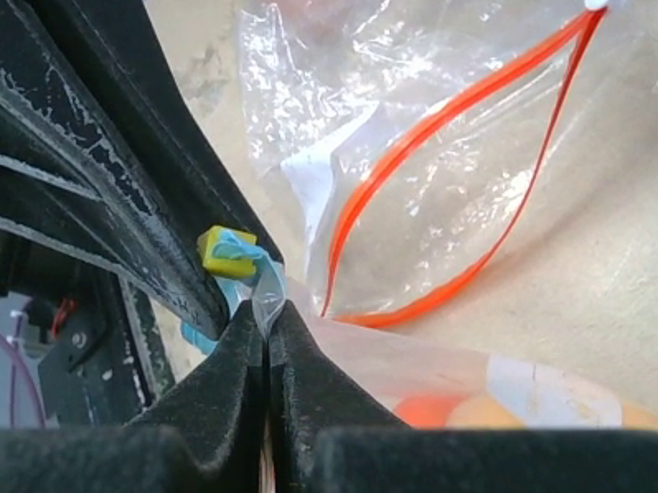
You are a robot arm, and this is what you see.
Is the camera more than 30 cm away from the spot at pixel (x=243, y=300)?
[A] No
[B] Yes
A
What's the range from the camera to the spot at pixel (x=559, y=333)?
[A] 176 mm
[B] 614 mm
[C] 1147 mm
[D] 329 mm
D
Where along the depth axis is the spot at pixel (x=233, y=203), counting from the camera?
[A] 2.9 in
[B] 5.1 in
B
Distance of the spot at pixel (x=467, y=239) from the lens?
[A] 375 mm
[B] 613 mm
A
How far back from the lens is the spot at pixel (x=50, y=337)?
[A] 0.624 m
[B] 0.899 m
A
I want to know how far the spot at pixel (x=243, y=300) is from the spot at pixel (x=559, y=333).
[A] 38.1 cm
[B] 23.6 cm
B
